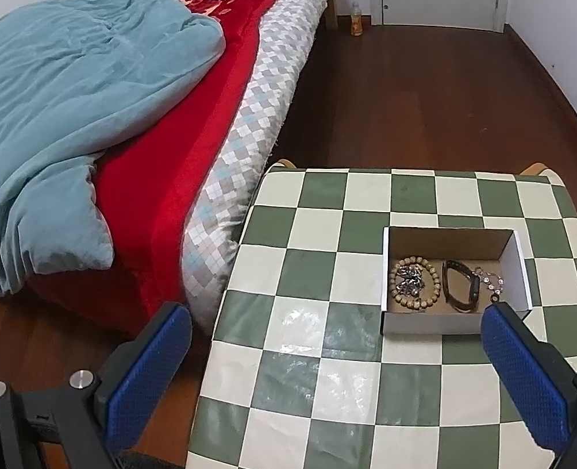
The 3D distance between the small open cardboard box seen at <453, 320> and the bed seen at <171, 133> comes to 618 mm.
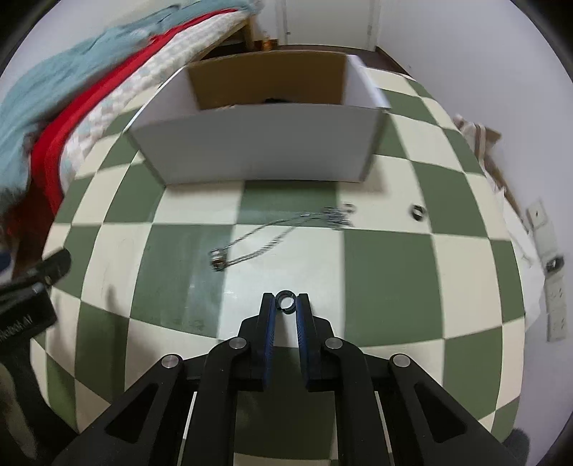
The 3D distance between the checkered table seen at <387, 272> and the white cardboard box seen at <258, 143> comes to 123 mm.
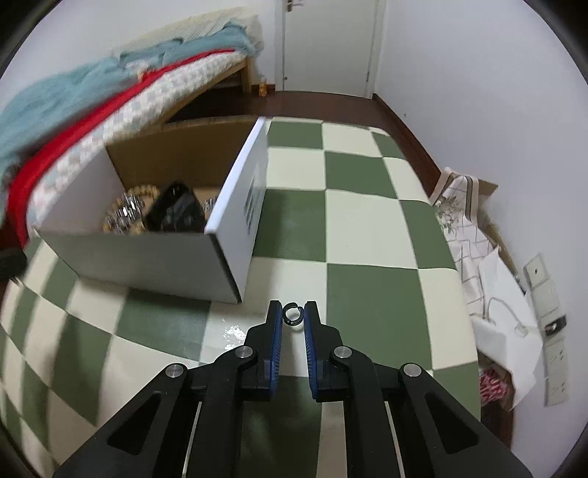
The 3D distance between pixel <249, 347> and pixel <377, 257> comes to 121 mm.
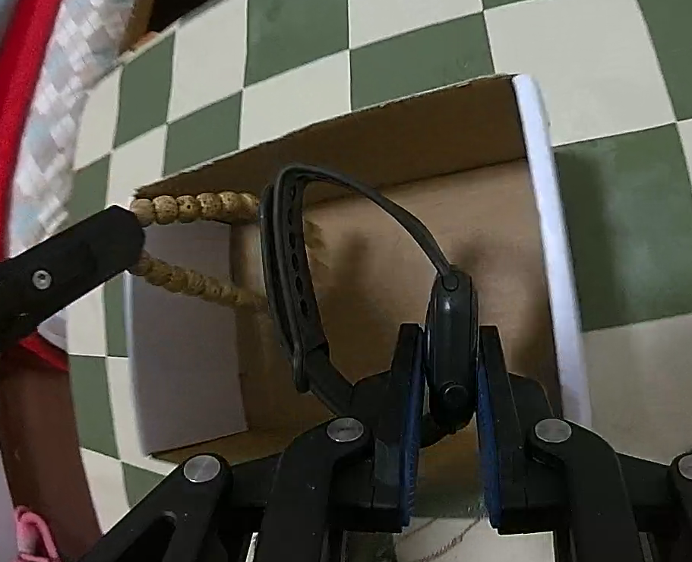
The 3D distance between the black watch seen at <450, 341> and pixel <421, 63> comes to 163 mm.
